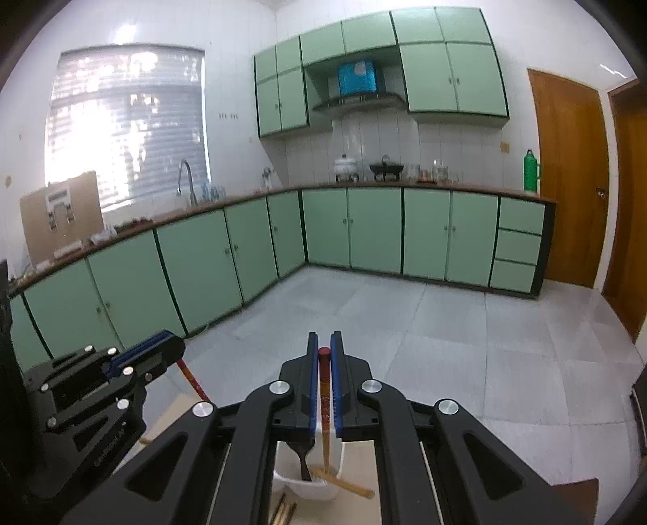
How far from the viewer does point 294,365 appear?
9.2 cm

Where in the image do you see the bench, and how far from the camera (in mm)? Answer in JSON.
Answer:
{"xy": [360, 456], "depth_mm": 298}

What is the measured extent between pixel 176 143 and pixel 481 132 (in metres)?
2.570

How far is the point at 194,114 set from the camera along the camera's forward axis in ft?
5.186

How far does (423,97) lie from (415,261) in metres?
1.296

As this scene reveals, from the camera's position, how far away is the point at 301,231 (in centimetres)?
227.7

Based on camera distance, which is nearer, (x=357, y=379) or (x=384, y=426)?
(x=384, y=426)

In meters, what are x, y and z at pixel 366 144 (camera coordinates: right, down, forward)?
(0.427, -1.284, 2.179)

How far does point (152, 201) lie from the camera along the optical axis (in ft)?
4.839

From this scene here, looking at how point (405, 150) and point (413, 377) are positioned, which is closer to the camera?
point (413, 377)

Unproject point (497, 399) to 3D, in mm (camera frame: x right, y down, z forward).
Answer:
(769, 552, 792)

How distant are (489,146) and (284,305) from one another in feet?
7.213

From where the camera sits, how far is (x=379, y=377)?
1.066m

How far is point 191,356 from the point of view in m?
1.266

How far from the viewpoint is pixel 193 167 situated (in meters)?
1.727

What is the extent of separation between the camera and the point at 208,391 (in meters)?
1.018

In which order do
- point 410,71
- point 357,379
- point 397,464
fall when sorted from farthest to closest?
point 410,71
point 357,379
point 397,464

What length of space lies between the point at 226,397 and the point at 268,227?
129.1cm
